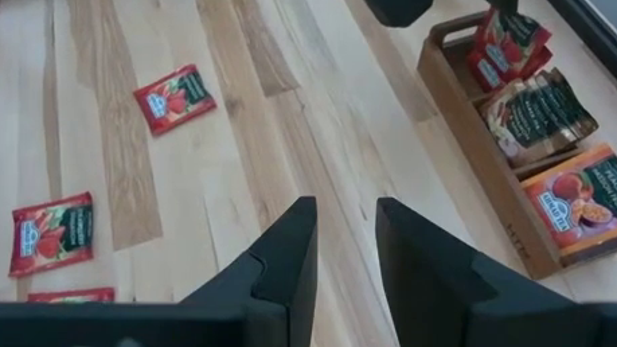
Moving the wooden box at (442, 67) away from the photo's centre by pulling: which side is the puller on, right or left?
Right.
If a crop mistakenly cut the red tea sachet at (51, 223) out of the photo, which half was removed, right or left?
Left.
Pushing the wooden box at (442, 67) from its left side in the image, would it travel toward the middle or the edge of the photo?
The edge.
